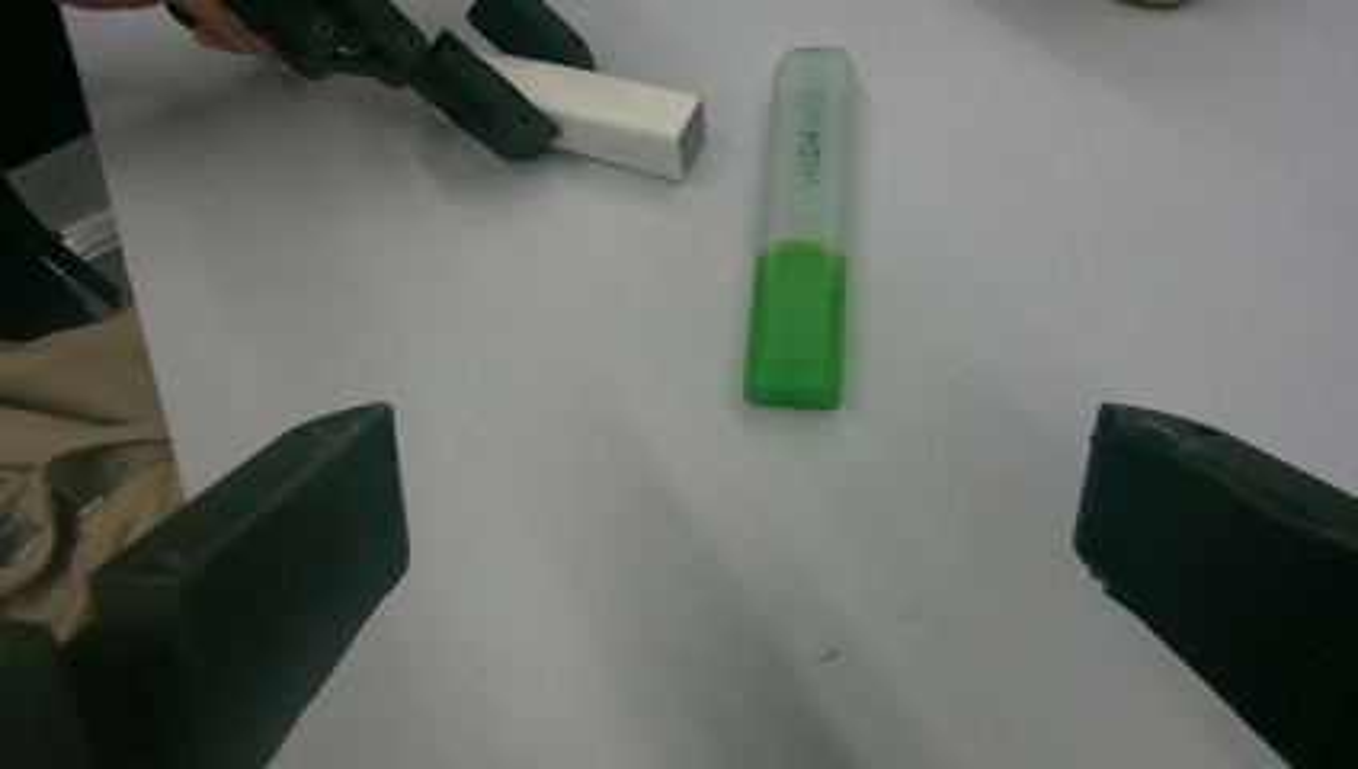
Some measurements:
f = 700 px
Edge to edge, how wide is the highlighter? Use millimetres. No need to be exact. Say it as you would aloud.
twenty millimetres

Quick one: depth of the highlighter? Use millimetres. No need to be exact. Say it as you would aloud.
one hundred eighty-one millimetres

